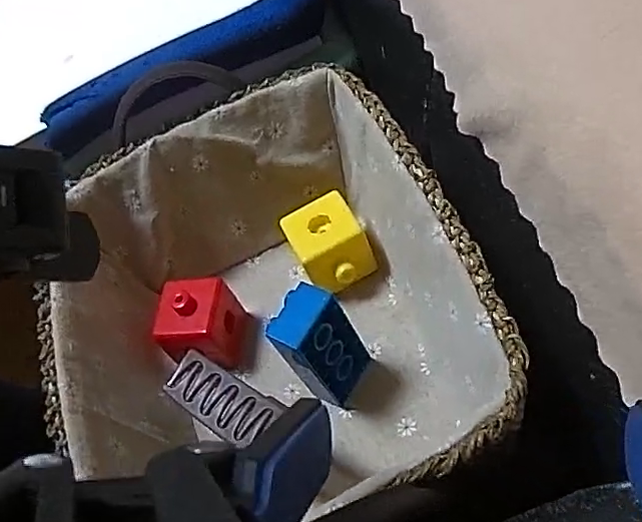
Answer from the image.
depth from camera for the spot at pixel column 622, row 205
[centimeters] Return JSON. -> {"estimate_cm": 22.7}
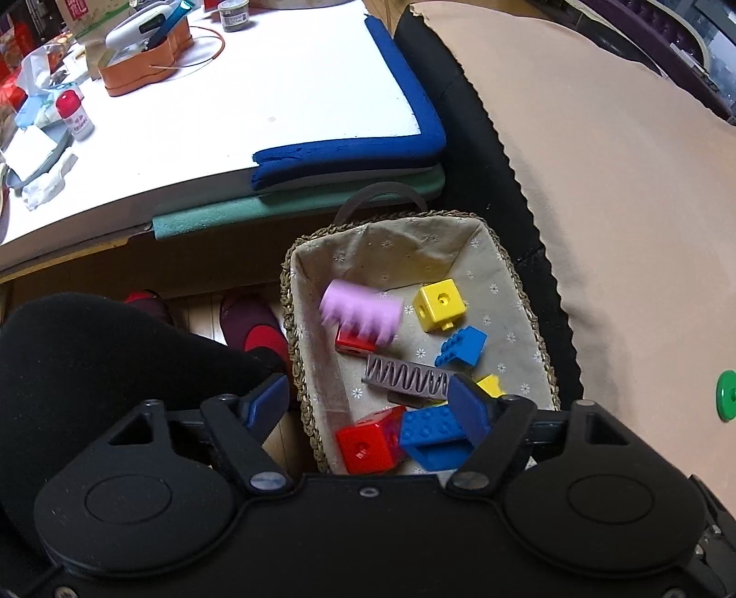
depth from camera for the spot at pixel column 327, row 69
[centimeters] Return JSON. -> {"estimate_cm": 39.1}
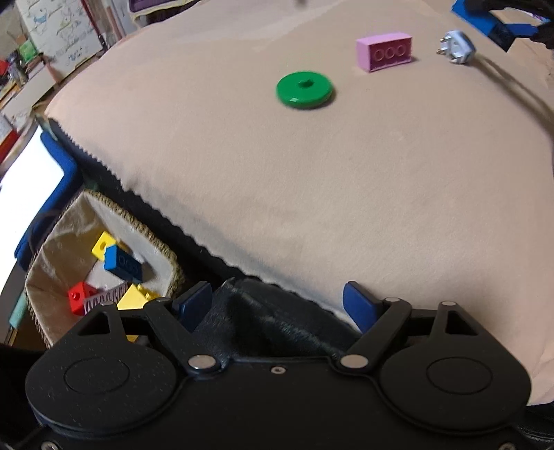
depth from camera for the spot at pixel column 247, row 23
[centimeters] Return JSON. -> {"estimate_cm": 33.0}
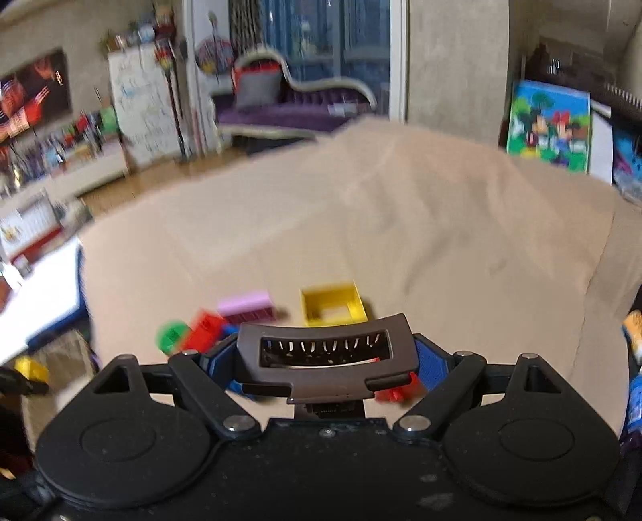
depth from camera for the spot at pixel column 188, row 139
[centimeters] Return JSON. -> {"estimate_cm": 241.6}
